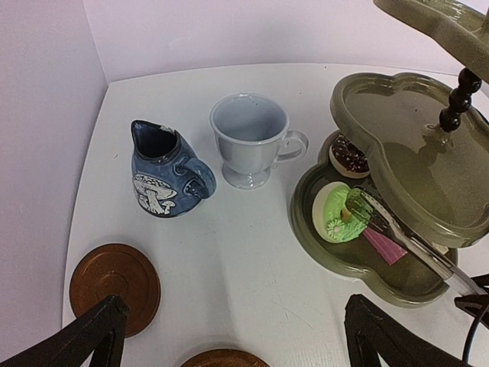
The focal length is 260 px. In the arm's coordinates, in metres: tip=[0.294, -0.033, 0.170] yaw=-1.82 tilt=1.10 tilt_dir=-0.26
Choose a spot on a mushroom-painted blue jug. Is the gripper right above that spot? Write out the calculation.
Mushroom-painted blue jug: pixel (164, 180)
Spot straight below the gripper: (232, 337)
Offset right in the picture ≈ -0.075 m
Offset up in the picture ≈ 0.147 m
Picture right, in the arm's axes = (cos(yaw), sin(yaw)) = (cos(-1.82), sin(-1.82)) = (-0.247, -0.969)
Picture up, in the arm's axes = (-sin(yaw), cos(yaw)) = (0.969, -0.247)
Move = offset right × picture right + offset up × picture up = -0.075 × (-0.247, -0.969) + 0.147 × (0.969, -0.247) = (0.161, 0.036) m
Goal = tip + move = (0.294, -0.033) + (0.161, 0.036) = (0.455, 0.003) m
Distance to move = √(0.161² + 0.036²) = 0.165 m
Lined up (within 0.02 m)? 0.165 ≥ 0.02, so no
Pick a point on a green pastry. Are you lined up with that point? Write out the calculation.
Green pastry: pixel (328, 206)
Spot straight below the gripper: (232, 337)
Offset right in the picture ≈ 0.097 m
Offset up in the picture ≈ 0.121 m
Picture right, in the arm's axes = (cos(yaw), sin(yaw)) = (cos(-1.82), sin(-1.82)) = (-0.247, -0.969)
Picture up, in the arm's axes = (-sin(yaw), cos(yaw)) = (0.969, -0.247)
Move = offset right × picture right + offset up × picture up = 0.097 × (-0.247, -0.969) + 0.121 × (0.969, -0.247) = (0.093, -0.124) m
Goal = tip + move = (0.294, -0.033) + (0.093, -0.124) = (0.387, -0.157) m
Distance to move = √(0.093² + (-0.124)²) = 0.155 m
Lined up (within 0.02 m)? 0.155 ≥ 0.02, so no
